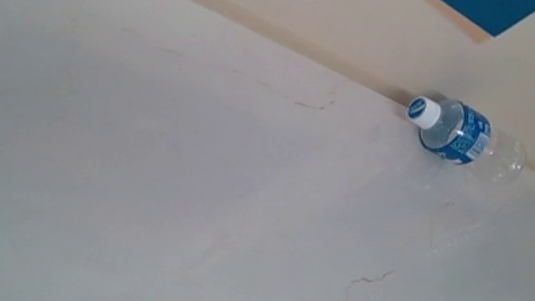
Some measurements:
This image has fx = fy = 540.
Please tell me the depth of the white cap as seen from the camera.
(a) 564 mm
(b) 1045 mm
a
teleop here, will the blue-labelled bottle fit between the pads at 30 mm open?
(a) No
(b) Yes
a
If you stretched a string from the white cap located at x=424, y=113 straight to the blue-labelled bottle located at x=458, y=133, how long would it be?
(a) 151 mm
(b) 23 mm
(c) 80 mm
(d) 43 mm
d
